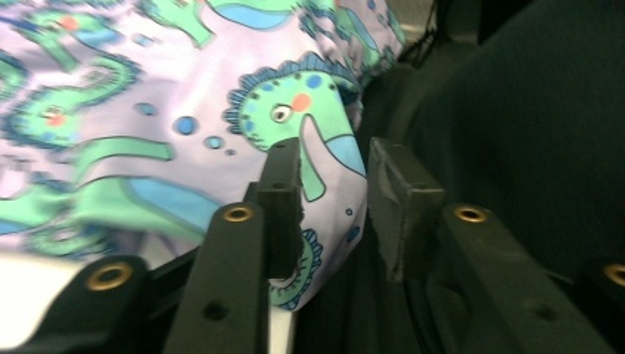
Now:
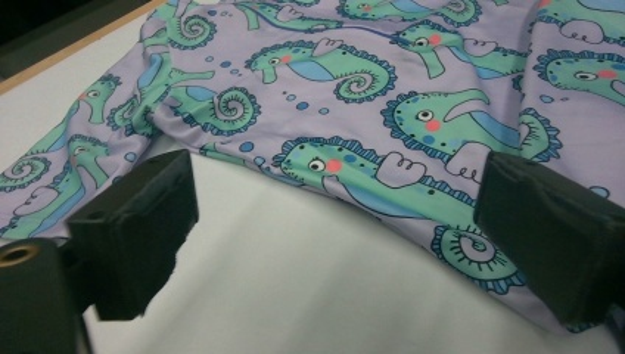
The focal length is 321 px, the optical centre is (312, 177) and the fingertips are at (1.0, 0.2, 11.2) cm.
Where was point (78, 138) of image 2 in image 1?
out of view
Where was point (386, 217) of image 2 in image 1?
out of view
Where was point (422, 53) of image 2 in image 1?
[45, 43]
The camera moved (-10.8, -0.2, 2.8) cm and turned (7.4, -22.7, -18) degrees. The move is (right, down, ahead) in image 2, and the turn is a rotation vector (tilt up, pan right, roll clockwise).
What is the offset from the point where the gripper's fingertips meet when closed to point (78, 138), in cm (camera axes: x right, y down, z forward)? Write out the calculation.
In image 1: out of view, so can't triangulate
Depth by eye ≈ 20.9 cm
Right of the camera ≈ -15.4 cm
Down from the camera ≈ -2.6 cm
Offset = (right, down, depth) − fingertips = (-15.4, -2.6, 20.9) − (1.0, 0.2, 11.2) = (-16.4, -2.8, 9.7) cm
Between the fingers? no
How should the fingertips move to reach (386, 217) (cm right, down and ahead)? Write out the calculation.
In image 1: out of view, so can't triangulate
Depth by eye ≈ 13.7 cm
Right of the camera = (x − centre x) × depth / focal length = (386 − 312) × 13.7 / 321 = 3.2 cm
Down from the camera = (y − centre y) × depth / focal length = (217 − 177) × 13.7 / 321 = 1.7 cm
Offset = (right, down, depth) − fingertips = (3.2, 1.7, 13.7) − (1.0, 0.2, 11.2) = (2.2, 1.5, 2.5) cm
Between the fingers? no
